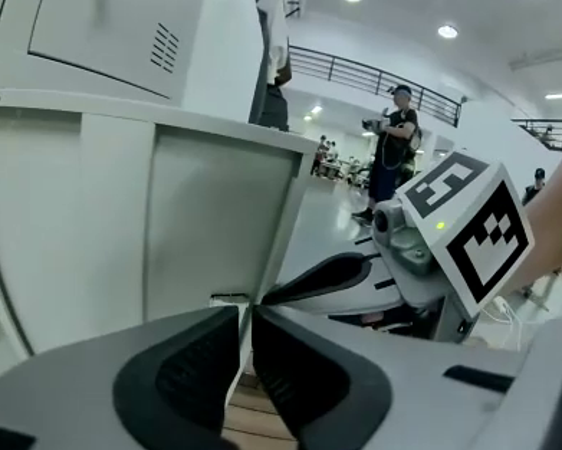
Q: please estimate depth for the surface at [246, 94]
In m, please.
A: The camera is 0.720m from the surface at [246, 94].
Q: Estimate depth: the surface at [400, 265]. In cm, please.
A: The depth is 14.8cm.
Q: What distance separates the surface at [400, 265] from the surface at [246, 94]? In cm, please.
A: They're about 79.8cm apart.
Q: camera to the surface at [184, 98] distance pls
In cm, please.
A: It's 37.5cm away.
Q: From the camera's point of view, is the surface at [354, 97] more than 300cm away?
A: Yes
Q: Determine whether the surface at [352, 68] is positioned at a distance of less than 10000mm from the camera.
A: Yes
